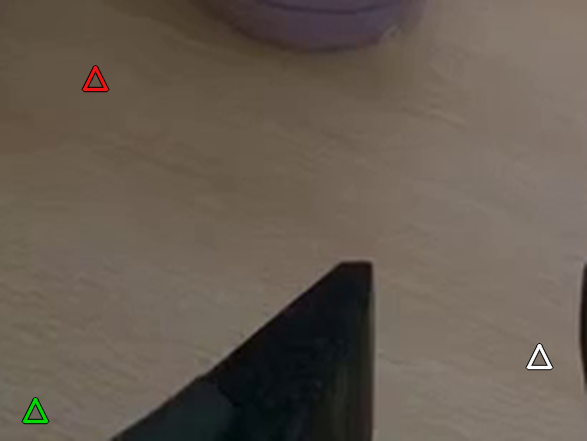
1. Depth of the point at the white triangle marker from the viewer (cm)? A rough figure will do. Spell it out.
Nineteen centimetres.
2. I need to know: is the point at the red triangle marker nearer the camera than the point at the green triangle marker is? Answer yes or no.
No.
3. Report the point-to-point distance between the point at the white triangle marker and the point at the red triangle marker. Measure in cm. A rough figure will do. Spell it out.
Twelve centimetres.
